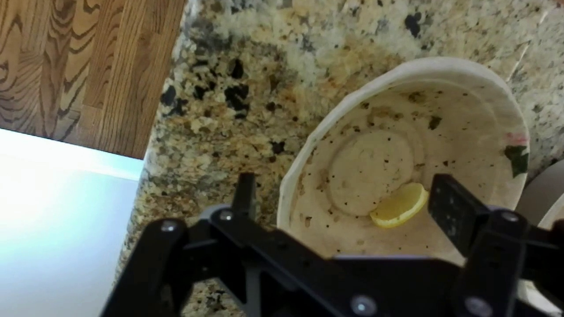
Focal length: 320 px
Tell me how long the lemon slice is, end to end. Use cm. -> Around 5.3 centimetres.
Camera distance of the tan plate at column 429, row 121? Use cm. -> Around 27.1 centimetres.
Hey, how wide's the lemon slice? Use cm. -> Around 2.6 centimetres.
